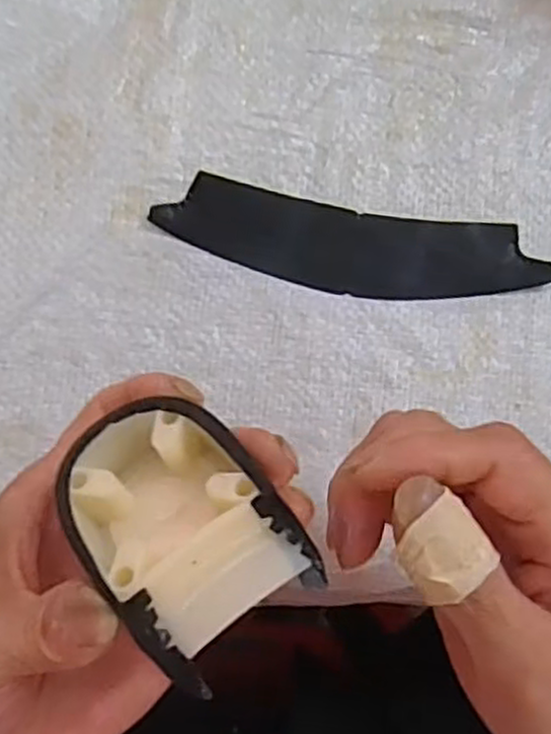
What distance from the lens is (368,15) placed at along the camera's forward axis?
314 millimetres

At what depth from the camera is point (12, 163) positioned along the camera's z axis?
30.0 cm

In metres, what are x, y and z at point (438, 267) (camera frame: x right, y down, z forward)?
(0.066, -0.040, 0.306)

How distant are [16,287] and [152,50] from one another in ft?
0.35

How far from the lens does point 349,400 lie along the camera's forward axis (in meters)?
0.29

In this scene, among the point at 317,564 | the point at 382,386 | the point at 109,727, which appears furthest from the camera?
the point at 382,386

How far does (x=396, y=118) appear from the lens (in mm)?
313

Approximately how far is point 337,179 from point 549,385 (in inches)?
4.68

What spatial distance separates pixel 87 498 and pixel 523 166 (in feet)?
0.73

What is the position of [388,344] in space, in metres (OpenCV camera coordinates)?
(0.045, -0.008, 0.300)

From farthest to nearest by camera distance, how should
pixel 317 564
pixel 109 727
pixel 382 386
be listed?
pixel 382 386 > pixel 109 727 > pixel 317 564

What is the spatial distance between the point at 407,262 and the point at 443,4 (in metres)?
0.11

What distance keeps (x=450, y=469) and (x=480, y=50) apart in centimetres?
20.8

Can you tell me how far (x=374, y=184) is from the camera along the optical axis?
0.31 m

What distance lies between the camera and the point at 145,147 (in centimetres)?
29.9

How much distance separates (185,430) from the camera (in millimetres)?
198

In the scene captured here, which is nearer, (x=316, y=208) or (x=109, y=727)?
(x=109, y=727)

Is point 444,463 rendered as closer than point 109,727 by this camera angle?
Yes

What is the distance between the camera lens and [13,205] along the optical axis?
29.7cm

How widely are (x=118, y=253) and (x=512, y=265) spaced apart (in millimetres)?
156

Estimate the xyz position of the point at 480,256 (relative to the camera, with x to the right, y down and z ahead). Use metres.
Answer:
(0.083, -0.044, 0.306)

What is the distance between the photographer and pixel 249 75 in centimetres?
30.6
